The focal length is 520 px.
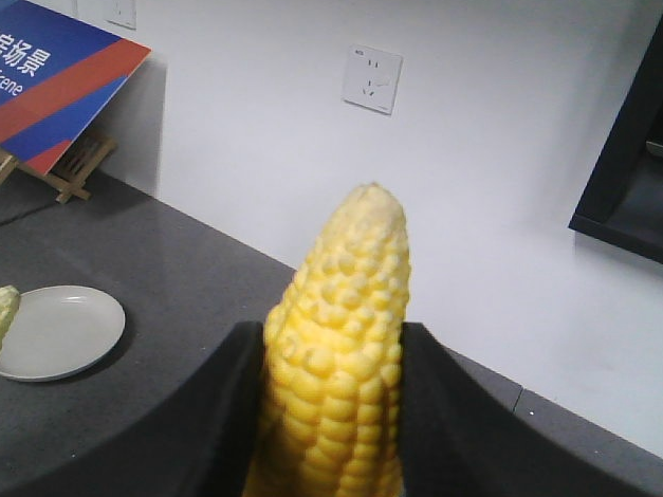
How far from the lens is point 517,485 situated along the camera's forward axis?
0.202ft

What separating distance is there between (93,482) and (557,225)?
2.489ft

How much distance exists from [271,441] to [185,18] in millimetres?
1020

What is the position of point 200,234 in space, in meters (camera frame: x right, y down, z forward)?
(-0.276, -0.030, 1.104)

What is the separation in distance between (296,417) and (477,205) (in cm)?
74.9

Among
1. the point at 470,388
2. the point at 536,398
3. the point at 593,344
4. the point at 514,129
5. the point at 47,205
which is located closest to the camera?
the point at 470,388

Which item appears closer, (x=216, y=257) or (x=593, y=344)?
(x=593, y=344)

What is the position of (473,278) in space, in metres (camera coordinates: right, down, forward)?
(0.227, 0.049, 0.841)

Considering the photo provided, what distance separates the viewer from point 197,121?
3.395ft

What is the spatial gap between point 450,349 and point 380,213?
0.849 meters

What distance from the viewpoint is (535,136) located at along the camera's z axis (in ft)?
2.316

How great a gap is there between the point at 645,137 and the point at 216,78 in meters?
0.709

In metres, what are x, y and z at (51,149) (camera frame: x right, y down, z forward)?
(-0.496, -0.176, 0.931)

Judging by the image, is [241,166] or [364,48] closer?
[364,48]

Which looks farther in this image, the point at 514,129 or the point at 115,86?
the point at 115,86

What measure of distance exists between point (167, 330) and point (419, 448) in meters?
0.833

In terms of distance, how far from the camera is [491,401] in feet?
0.278

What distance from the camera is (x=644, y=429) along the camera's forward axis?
786 mm

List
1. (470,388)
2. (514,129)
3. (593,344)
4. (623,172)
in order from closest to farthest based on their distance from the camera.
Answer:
1. (470,388)
2. (623,172)
3. (514,129)
4. (593,344)

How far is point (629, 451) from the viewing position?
787 millimetres

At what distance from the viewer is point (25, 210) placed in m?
1.074

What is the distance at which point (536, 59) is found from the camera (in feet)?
2.190

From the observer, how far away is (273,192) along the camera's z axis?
3.276ft
